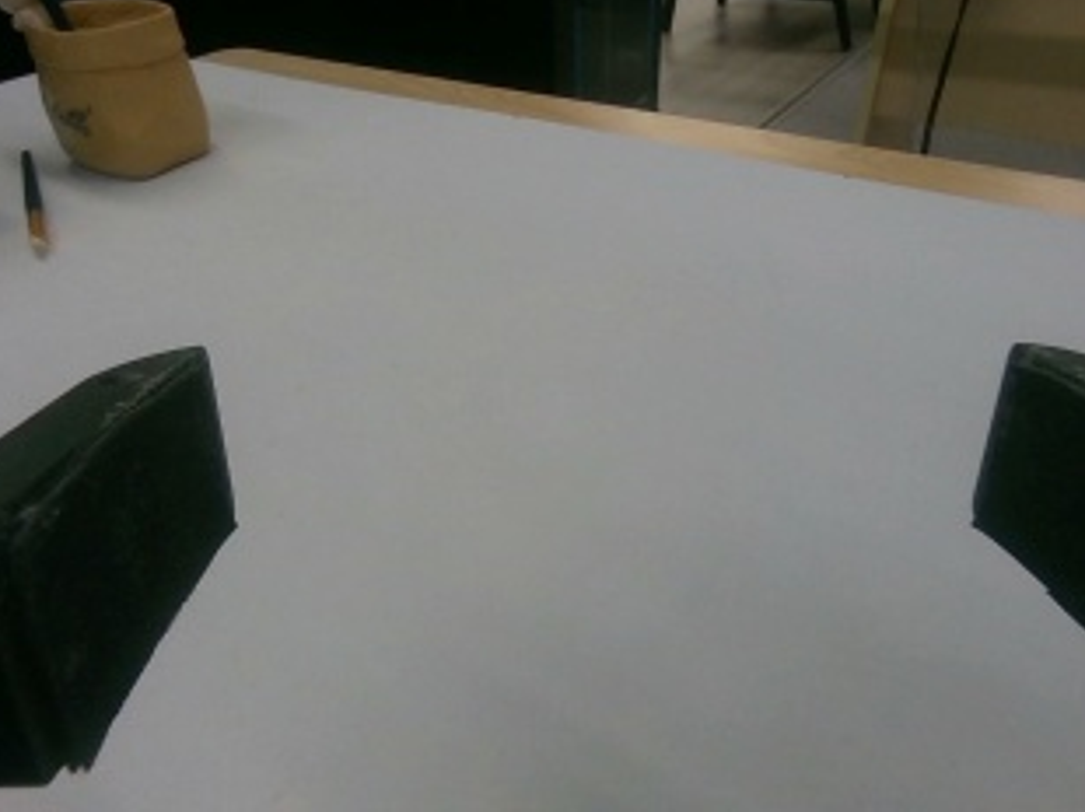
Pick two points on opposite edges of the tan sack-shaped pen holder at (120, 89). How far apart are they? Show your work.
True size ~ 7.3 cm
Opposite edges: (48, 107), (186, 65)
Apparent size = sqrt((186 - 48)**2 + (107 - 65)**2) = 144 px
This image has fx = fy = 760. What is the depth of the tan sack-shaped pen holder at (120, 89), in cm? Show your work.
Distance from the camera = focal length * true size / apparent size = 760 * 7.3 / 144 = 38.5 cm
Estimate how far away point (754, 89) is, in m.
2.72
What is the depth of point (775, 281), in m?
0.31
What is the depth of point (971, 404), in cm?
24.0
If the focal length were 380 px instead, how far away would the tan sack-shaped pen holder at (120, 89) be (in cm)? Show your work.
Distance from the camera = focal length * true size / apparent size = 380 * 7.3 / 144 = 19.3 cm
